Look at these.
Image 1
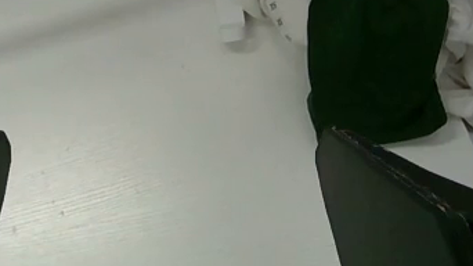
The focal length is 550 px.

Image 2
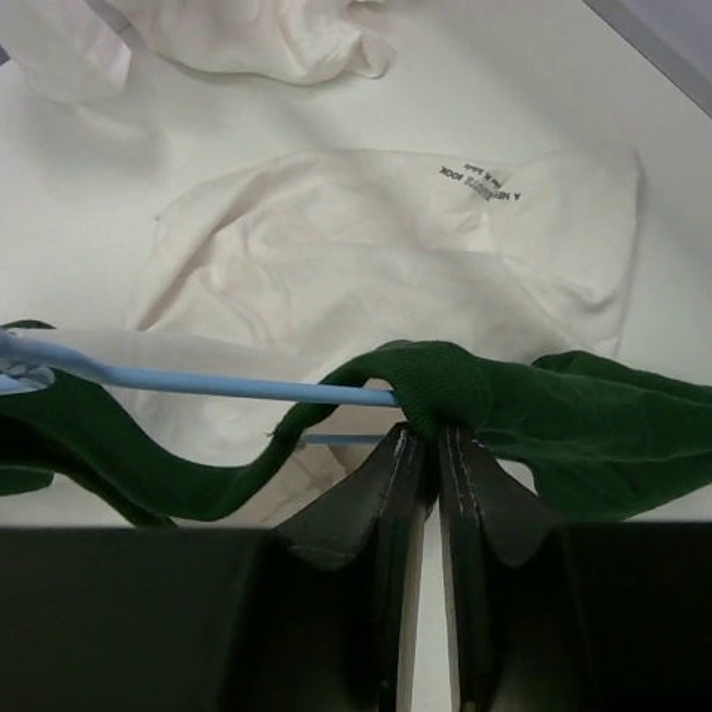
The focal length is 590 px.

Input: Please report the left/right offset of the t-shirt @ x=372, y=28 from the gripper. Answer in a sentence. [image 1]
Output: That's 184 mm right.
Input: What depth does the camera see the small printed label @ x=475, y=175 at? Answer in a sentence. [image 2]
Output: The depth is 456 mm.
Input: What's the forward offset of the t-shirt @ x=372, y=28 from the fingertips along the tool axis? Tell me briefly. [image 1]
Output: Looks like 255 mm.
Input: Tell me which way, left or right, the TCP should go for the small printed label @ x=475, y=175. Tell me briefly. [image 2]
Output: Confirmed: right.
